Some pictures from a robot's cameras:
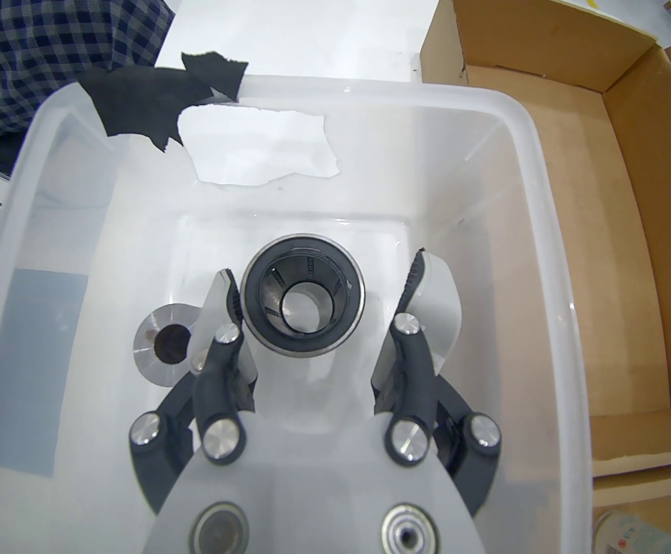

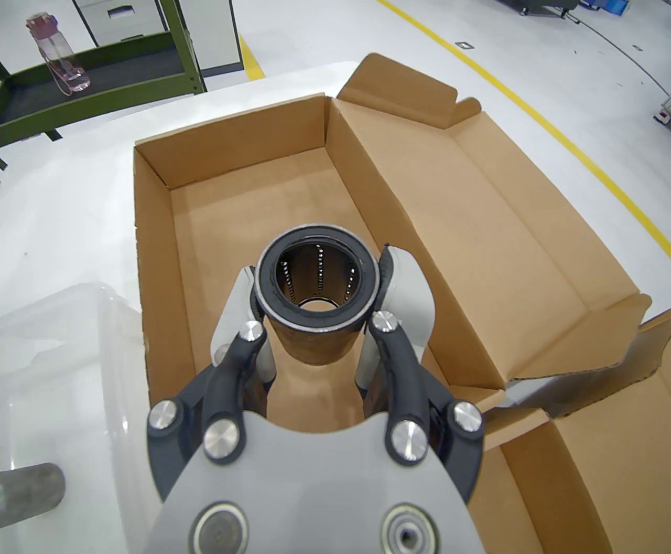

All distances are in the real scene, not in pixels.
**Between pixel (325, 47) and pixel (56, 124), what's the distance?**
Approximately 1.680 m.

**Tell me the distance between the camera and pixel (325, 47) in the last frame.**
Approximately 1.650 m.

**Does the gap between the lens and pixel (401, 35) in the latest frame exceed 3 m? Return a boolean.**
False

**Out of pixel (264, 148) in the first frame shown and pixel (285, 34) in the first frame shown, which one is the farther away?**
Pixel (285, 34) in the first frame shown.

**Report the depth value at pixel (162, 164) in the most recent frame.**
Approximately 0.269 m.

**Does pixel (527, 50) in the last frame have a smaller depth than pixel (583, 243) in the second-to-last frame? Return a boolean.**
False

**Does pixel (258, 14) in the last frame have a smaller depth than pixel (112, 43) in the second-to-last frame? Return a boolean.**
False

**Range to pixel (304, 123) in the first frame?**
Approximately 0.105 m.

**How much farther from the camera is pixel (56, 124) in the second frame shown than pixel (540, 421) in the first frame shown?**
0.555 m.

